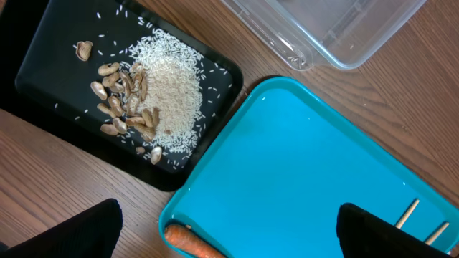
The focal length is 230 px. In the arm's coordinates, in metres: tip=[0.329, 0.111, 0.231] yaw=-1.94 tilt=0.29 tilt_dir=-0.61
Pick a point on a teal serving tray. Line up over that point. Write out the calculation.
Teal serving tray: at (290, 163)
Where the gripper would land: (217, 124)
Error right in the picture: about 0.107 m
Error up in the picture: about -0.058 m
Picture right, in the arm's axes = (cos(yaw), sin(yaw)) = (cos(-1.94), sin(-1.94)) = (-0.361, -0.933)
Picture up, in the arm's axes = (-sin(yaw), cos(yaw)) = (0.933, -0.361)
Move = error right * picture right + error up * picture up = 0.107 * (-0.361, -0.933) + (-0.058) * (0.933, -0.361) = (-0.093, -0.079) m
Goal = tip + move = (0.329, 0.111) + (-0.093, -0.079) = (0.236, 0.032) m
Distance to move = sqrt((-0.093)^2 + (-0.079)^2) = 0.122 m
Lined up before the move (within 0.02 m)? 0.122 >= 0.02, so no
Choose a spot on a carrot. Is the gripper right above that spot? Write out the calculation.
Carrot: at (182, 239)
Where the gripper would land: (217, 124)
Error right in the picture: about -0.050 m
Error up in the picture: about -0.164 m
Picture right, in the arm's axes = (cos(yaw), sin(yaw)) = (cos(-1.94), sin(-1.94)) = (-0.361, -0.933)
Picture up, in the arm's axes = (-sin(yaw), cos(yaw)) = (0.933, -0.361)
Move = error right * picture right + error up * picture up = -0.050 * (-0.361, -0.933) + (-0.164) * (0.933, -0.361) = (-0.135, 0.106) m
Goal = tip + move = (0.329, 0.111) + (-0.135, 0.106) = (0.194, 0.217) m
Distance to move = sqrt((-0.135)^2 + 0.106^2) = 0.172 m
Lined up (within 0.02 m)? 0.172 >= 0.02, so no
